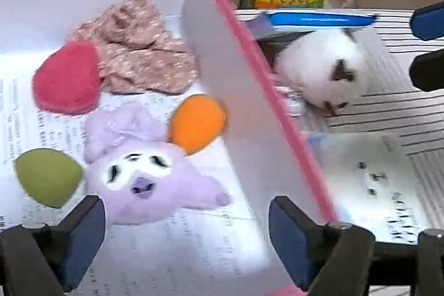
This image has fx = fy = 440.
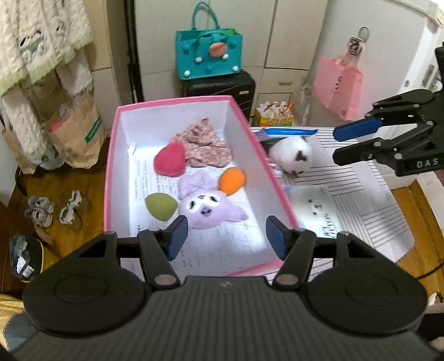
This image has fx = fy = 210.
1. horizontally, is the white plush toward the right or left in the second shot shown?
right
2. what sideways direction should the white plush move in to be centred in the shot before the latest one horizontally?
left
